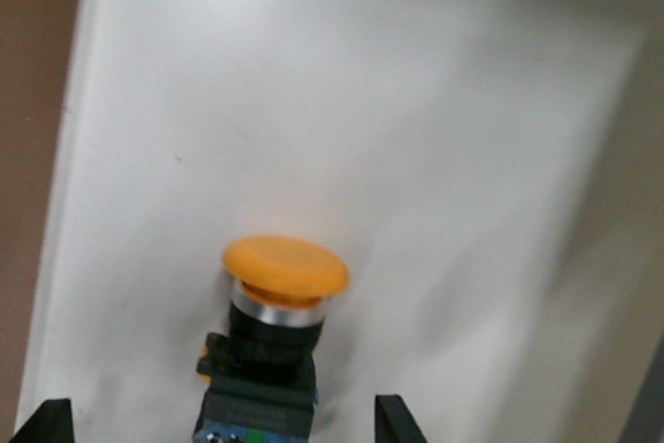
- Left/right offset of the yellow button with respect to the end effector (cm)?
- 2 centimetres to the right
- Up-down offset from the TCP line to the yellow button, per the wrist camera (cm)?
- 4 centimetres up
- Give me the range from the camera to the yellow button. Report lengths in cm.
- 16 centimetres
